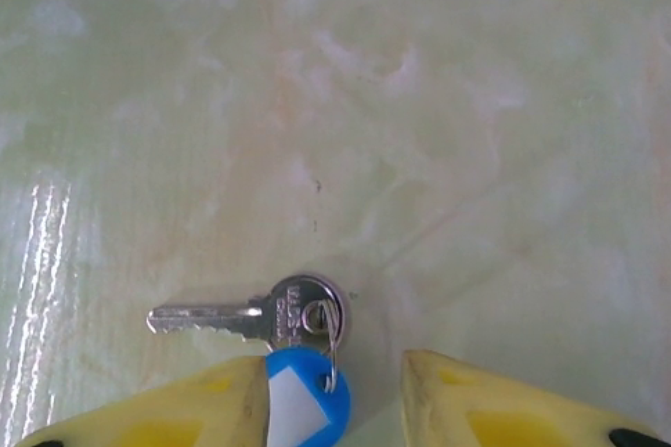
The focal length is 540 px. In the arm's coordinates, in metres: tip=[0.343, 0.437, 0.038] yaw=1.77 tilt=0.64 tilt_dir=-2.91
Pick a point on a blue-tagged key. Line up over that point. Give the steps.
Blue-tagged key: at (310, 399)
Where the gripper would land: (336, 363)
Offset right in the image ≈ -0.006 m
Offset up in the image ≈ -0.007 m
Image right, in the arm's axes = (cos(yaw), sin(yaw)) = (cos(1.77), sin(1.77)) = (-0.198, 0.980)
Image up, in the arm's axes = (-sin(yaw), cos(yaw)) = (-0.980, -0.198)
Move = offset right × image right + offset up × image up = -0.006 × (-0.198, 0.980) + (-0.007) × (-0.980, -0.198) = (0.008, -0.004) m
New position = tip + move = (0.343, 0.437) + (0.008, -0.004) = (0.351, 0.433) m
Length of the move = √(0.008² + (-0.004)²) = 0.009 m
Lined up before the move (within 0.02 m)? 0.009 < 0.02, so yes
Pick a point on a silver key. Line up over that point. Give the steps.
Silver key: at (285, 318)
Where the gripper would land: (336, 363)
Offset right in the image ≈ -0.012 m
Offset up in the image ≈ 0.008 m
Image right, in the arm's axes = (cos(yaw), sin(yaw)) = (cos(1.77), sin(1.77)) = (-0.198, 0.980)
Image up, in the arm's axes = (-sin(yaw), cos(yaw)) = (-0.980, -0.198)
Move = offset right × image right + offset up × image up = -0.012 × (-0.198, 0.980) + 0.008 × (-0.980, -0.198) = (-0.005, -0.013) m
New position = tip + move = (0.343, 0.437) + (-0.005, -0.013) = (0.338, 0.424) m
Length of the move = √((-0.005)² + (-0.013)²) = 0.014 m
Lined up before the move (within 0.02 m)? 0.014 < 0.02, so yes
